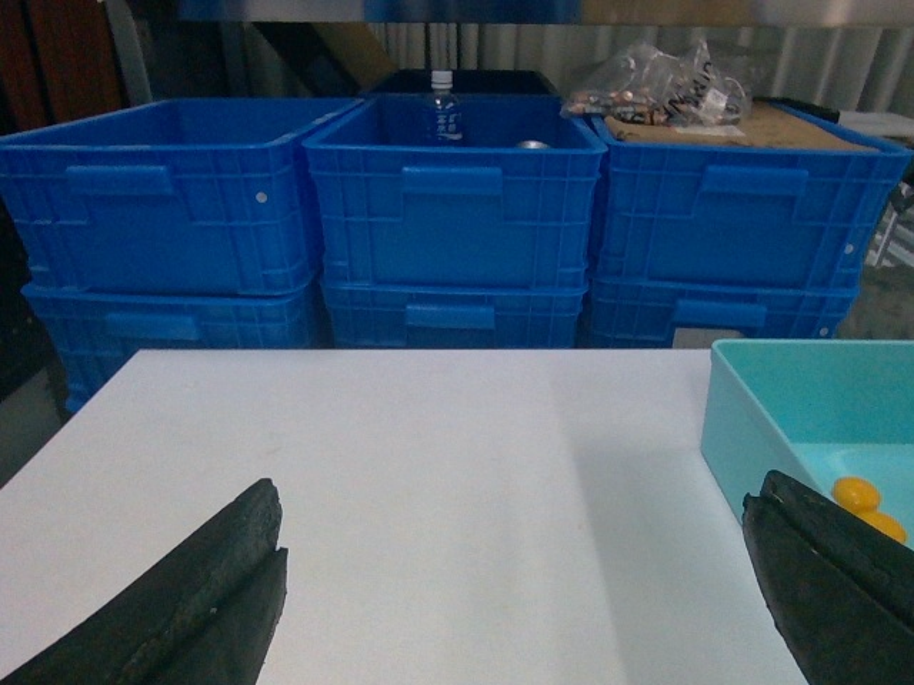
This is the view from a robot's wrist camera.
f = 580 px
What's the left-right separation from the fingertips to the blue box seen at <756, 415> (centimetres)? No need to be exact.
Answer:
About 18 centimetres right, I think.
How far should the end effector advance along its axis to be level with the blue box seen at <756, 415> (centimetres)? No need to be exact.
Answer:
The blue box seen at <756, 415> is 23 centimetres ahead.
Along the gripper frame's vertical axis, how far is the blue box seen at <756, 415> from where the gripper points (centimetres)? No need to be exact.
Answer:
For the arm to point straight at the blue box seen at <756, 415>, its up/down shift in the gripper's frame is 16 centimetres down.
